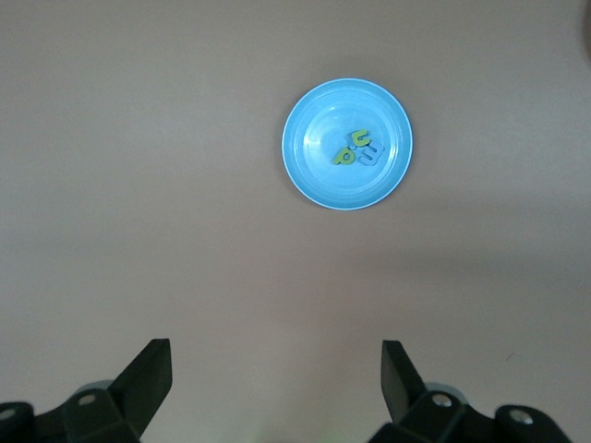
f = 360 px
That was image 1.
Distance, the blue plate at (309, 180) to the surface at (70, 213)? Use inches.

About 17.0 inches.

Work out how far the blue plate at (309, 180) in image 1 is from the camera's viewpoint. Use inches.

About 22.8 inches.

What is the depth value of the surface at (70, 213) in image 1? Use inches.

About 25.0 inches.

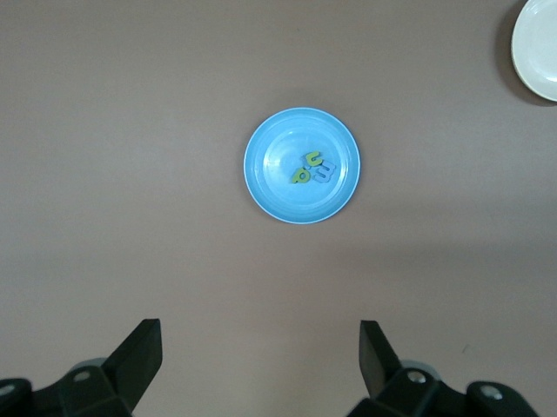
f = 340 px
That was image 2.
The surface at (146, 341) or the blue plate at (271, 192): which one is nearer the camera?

The surface at (146, 341).

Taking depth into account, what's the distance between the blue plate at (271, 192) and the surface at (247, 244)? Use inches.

About 4.2 inches.

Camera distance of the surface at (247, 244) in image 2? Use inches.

About 24.5 inches.

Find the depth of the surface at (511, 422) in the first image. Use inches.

About 3.7 inches.

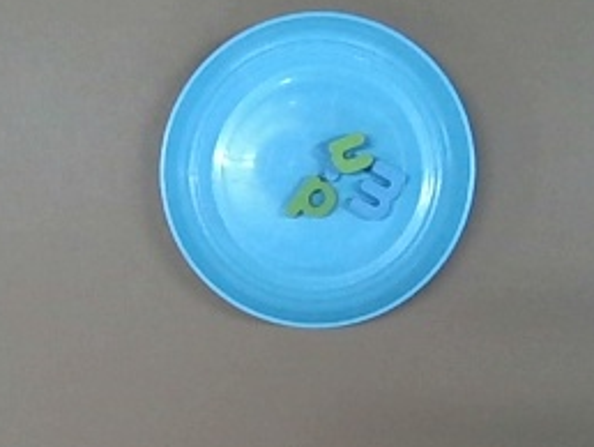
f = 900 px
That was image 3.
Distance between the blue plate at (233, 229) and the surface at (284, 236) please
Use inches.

About 1.3 inches.

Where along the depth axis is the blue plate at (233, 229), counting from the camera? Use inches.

About 23.4 inches.

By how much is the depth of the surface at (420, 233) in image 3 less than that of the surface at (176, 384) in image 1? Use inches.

3.5 inches.

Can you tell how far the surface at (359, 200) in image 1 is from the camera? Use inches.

About 22.6 inches.

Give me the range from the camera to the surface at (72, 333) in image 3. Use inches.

About 23.7 inches.

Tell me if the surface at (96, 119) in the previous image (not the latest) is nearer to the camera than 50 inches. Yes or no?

Yes.

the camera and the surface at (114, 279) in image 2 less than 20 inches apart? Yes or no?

No.

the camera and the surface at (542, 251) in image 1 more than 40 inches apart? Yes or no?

No.

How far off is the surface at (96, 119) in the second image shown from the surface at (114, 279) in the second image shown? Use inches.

About 11.8 inches.

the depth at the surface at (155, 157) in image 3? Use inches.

About 23.6 inches.

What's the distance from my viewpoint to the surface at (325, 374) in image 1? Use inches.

About 25.6 inches.

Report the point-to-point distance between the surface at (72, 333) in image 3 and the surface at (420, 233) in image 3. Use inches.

About 9.6 inches.

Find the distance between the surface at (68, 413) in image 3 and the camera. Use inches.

About 23.7 inches.

